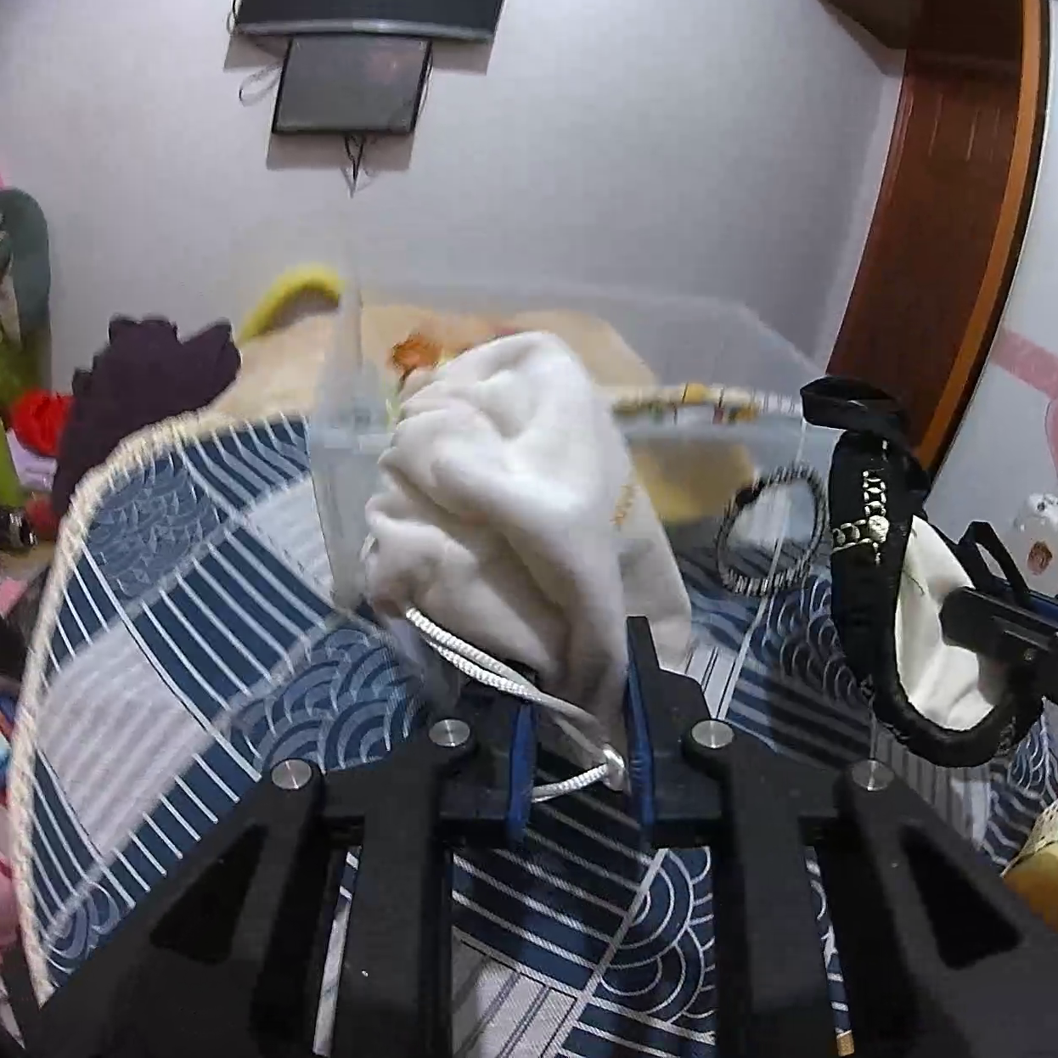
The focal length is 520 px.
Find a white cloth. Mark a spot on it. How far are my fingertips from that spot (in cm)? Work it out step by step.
Where the fingertips would meet: at (582, 638), depth ≈ 13.1 cm
White cloth: at (514, 523), depth ≈ 9.3 cm
Ahead = object depth - fingertip depth = 9.3 - 13.1 = -3.8 cm
Right of the fingertips ≈ -1.2 cm
Down from the fingertips ≈ -3.1 cm
Distance = √(ahead² + right² + down²) = √((-3.8)² + (-1.2)² + (-3.1)²) = 5.0 cm
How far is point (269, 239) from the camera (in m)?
1.12
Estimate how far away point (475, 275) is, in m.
1.45
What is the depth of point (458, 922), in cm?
11.4
